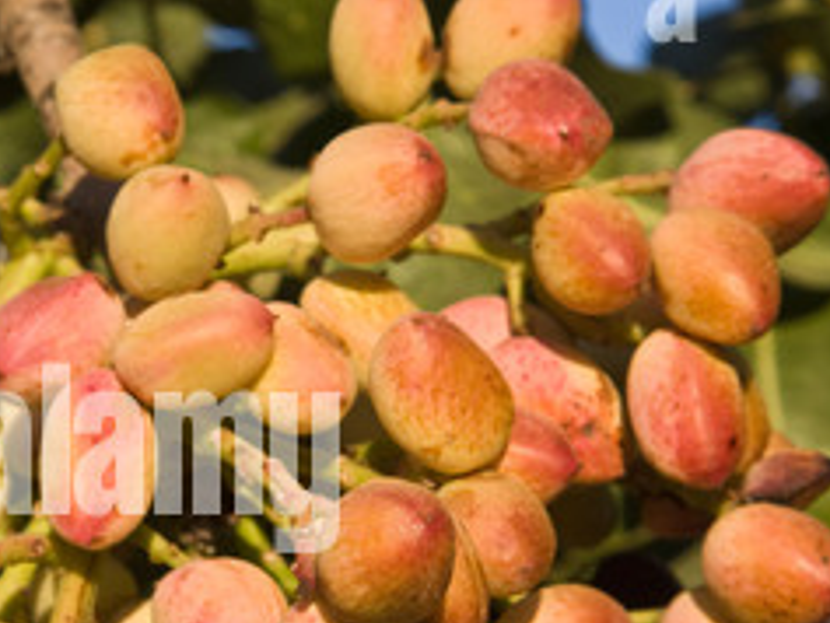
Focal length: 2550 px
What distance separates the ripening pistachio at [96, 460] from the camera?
From the lens, the ripening pistachio at [96, 460] is about 0.297 m away.
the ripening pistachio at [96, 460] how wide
The ripening pistachio at [96, 460] is roughly 0.013 m across.
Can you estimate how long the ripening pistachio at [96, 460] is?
Lengthwise, the ripening pistachio at [96, 460] comes in at around 0.021 m.
